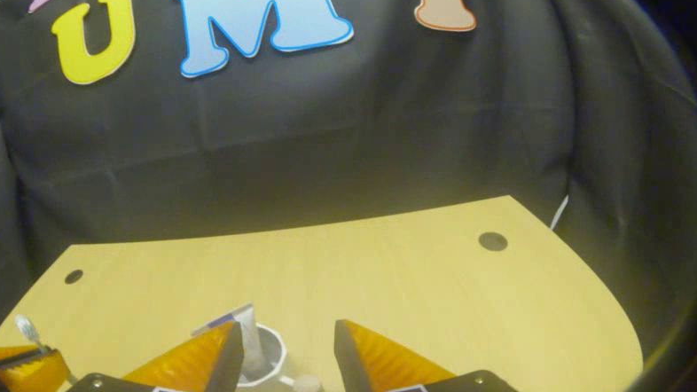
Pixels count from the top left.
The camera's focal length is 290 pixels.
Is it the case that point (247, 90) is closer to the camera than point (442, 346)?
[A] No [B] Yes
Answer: [A] No
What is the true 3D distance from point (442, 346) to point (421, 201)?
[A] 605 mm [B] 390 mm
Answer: [B] 390 mm
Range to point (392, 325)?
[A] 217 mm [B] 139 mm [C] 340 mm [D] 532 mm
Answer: [C] 340 mm
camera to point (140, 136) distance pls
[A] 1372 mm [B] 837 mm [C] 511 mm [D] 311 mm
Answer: [C] 511 mm
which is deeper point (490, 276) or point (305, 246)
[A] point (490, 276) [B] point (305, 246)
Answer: [B] point (305, 246)
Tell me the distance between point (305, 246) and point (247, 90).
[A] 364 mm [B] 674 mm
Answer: [A] 364 mm
